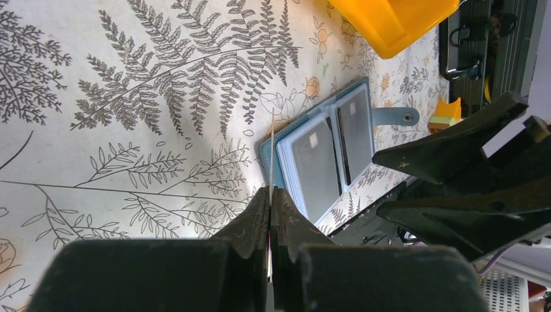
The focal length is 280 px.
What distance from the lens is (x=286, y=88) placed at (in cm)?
21.6

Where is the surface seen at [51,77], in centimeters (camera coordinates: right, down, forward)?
(-9.5, -3.4, 11.6)

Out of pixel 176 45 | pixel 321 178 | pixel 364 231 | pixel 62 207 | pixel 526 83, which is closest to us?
pixel 62 207

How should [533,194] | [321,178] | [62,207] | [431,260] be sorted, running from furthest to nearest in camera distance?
[321,178] → [533,194] → [62,207] → [431,260]

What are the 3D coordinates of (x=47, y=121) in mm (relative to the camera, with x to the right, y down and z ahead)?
(-97, -16, 118)

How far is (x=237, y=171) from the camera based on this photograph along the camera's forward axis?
19.6cm

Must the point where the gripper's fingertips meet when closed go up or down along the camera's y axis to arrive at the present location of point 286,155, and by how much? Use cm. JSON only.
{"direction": "up", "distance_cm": 2.1}

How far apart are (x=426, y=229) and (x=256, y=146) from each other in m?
0.149

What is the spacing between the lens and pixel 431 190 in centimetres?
44.6

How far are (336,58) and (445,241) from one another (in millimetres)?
180

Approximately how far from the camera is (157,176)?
6.14 inches

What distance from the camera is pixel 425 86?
429mm

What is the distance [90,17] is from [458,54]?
1.678 ft

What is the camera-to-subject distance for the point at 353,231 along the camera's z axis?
0.339m

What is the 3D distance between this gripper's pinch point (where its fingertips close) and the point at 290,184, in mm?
73

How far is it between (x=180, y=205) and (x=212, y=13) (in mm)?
114

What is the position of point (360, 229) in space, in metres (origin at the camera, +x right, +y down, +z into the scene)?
(0.105, 0.088, 0.351)

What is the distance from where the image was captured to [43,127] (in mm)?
117

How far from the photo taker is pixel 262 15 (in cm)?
18.7

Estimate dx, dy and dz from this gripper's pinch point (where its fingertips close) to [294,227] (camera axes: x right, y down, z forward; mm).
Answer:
(8, 3, -60)

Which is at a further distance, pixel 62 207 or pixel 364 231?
pixel 364 231

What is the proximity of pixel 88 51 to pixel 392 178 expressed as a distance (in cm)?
38.0

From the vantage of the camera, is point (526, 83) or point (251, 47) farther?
point (526, 83)

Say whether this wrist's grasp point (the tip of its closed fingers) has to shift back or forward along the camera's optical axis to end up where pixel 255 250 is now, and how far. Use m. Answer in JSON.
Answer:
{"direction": "back", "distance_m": 0.081}

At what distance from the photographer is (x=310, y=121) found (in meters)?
0.226

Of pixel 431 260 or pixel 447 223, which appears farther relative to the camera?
pixel 447 223

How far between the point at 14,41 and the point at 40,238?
0.082 meters
